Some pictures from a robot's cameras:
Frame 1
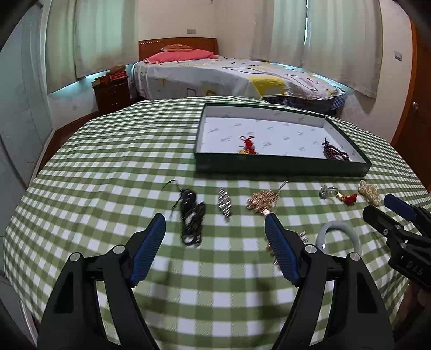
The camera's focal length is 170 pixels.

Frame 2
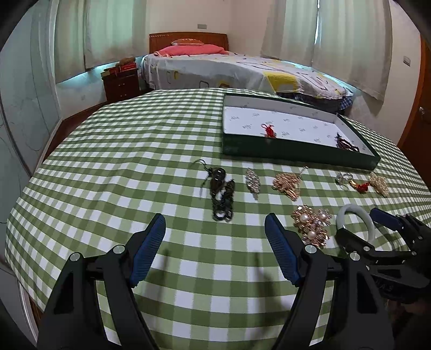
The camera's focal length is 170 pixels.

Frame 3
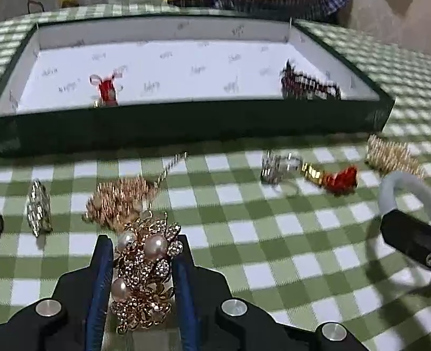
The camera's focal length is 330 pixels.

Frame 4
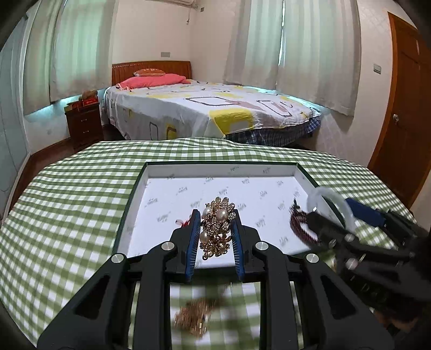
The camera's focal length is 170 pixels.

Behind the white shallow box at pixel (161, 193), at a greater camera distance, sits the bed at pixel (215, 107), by 339 mm.
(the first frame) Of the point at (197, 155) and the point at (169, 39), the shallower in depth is the point at (197, 155).
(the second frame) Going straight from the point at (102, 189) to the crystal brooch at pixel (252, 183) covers 190 mm.
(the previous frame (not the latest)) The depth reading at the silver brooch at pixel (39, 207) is 162 mm.
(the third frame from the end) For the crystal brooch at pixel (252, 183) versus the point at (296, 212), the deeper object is the crystal brooch at pixel (252, 183).
